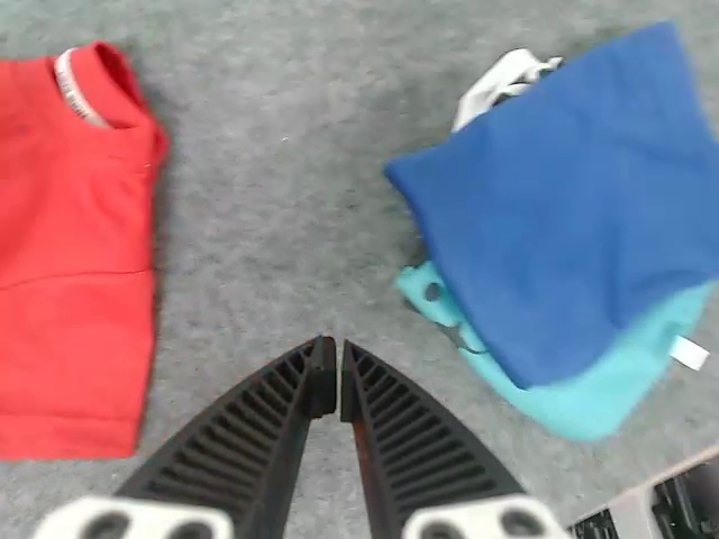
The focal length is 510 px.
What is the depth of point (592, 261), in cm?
26.0
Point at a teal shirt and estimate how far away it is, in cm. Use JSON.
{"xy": [583, 392], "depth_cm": 26.5}
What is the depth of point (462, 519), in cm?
7.4
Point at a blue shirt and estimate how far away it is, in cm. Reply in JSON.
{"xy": [562, 191], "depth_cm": 26.5}
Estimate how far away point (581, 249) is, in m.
0.261
